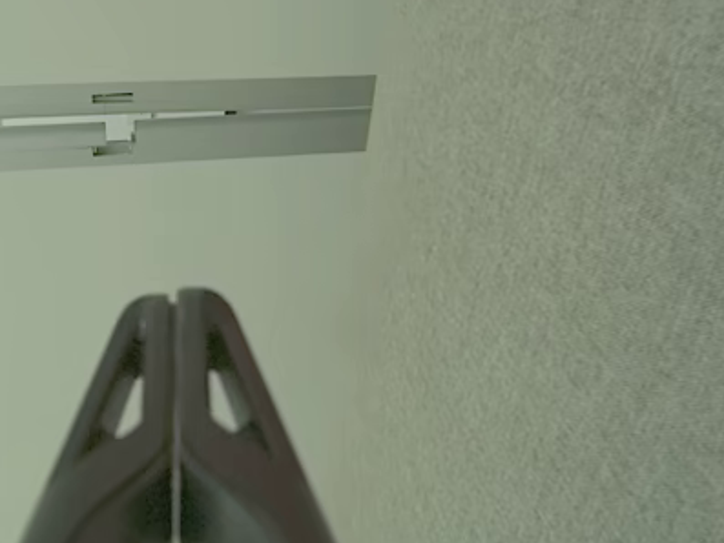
how far away is the surface at x=568, y=215 from the camera in this shot

roughly 25.7 cm

At what distance from the camera does the surface at x=22, y=276 appear?

roughly 82.8 cm

Which is more close to camera, the surface at x=518, y=99 or the surface at x=197, y=51?

the surface at x=518, y=99

Depth to the surface at x=93, y=40, please.

roughly 72.3 cm

When you look at this picture and think about how far things are from the camera, which would you say is nearer, the surface at x=462, y=443 or the surface at x=143, y=206?

the surface at x=462, y=443

If you stretched a string from the surface at x=22, y=276 straight to the surface at x=143, y=206, how long would it be?

roughly 14.0 cm

